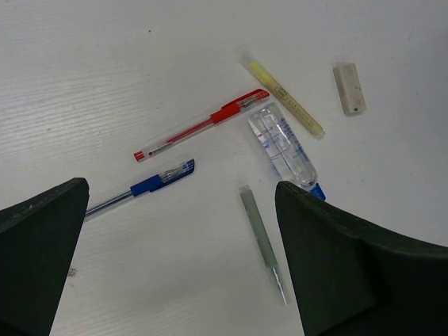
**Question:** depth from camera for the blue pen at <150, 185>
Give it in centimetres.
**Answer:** 28.8 centimetres

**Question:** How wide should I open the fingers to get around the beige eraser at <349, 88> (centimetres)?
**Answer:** 2.3 centimetres

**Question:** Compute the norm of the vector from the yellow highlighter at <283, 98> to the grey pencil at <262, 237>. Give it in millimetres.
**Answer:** 142 millimetres

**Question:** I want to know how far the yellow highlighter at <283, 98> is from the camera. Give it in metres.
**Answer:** 0.319 metres

